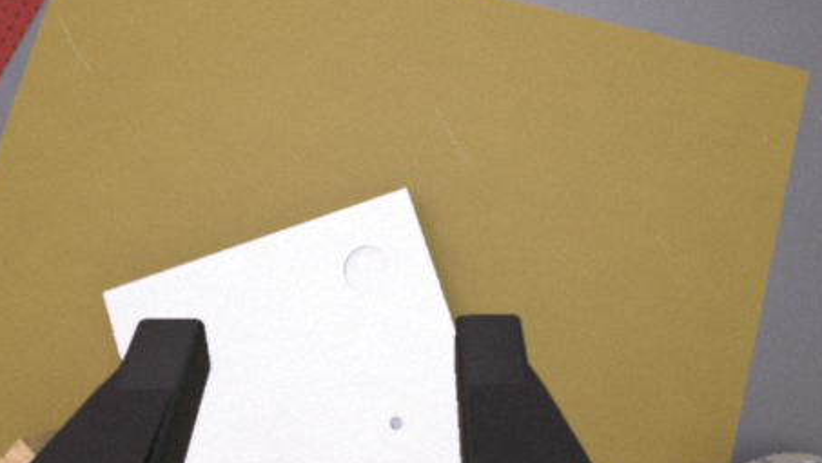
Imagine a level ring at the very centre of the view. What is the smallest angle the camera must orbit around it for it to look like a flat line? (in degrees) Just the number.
84
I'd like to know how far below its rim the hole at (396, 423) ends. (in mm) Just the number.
8
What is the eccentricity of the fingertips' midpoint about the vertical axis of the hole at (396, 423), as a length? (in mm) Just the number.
38
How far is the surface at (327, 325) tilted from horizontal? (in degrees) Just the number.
0
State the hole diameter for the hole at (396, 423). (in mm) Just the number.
6
